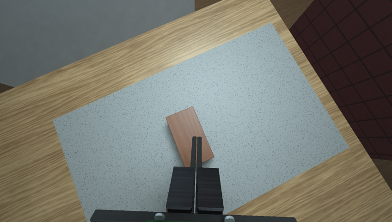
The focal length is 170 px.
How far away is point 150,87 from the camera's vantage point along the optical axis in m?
0.275

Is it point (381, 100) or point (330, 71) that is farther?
point (330, 71)

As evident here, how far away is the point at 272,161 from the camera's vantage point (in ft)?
0.838

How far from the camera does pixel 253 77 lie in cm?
27.9

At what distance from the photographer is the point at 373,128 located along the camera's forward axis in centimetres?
50.3

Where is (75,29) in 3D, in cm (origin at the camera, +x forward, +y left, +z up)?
(57.1, 41.5, 28.1)

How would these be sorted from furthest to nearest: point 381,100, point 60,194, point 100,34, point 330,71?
point 100,34 → point 330,71 → point 381,100 → point 60,194

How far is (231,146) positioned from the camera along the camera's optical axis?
0.850ft

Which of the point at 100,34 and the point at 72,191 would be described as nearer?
the point at 72,191

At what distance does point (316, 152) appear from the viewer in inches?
10.17

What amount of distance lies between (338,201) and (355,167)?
0.058m

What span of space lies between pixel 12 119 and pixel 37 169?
93 millimetres

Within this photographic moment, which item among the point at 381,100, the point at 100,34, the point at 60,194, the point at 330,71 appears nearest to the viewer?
the point at 60,194

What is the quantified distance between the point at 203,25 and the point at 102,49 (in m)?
0.592

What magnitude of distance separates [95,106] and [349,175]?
0.413m

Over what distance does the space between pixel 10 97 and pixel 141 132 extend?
0.225 m

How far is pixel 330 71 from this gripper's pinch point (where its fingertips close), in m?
0.620

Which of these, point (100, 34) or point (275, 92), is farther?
point (100, 34)

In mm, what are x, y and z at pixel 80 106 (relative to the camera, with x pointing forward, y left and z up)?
(269, 189, 7)

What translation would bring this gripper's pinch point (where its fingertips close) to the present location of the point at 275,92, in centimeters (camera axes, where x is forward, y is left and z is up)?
(12.1, -13.1, 6.0)

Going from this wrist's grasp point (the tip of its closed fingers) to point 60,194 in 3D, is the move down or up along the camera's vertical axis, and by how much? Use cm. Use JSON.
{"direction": "down", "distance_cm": 9.6}

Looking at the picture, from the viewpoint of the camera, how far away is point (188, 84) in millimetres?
276

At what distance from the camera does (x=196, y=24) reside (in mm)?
296

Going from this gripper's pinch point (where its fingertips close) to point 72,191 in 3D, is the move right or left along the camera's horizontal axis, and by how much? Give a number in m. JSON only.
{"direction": "left", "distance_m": 0.185}

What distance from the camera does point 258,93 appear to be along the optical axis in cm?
27.4

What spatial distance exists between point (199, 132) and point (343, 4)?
535 mm

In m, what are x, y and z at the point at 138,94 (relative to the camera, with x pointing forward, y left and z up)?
(0.273, 0.095, 0.028)
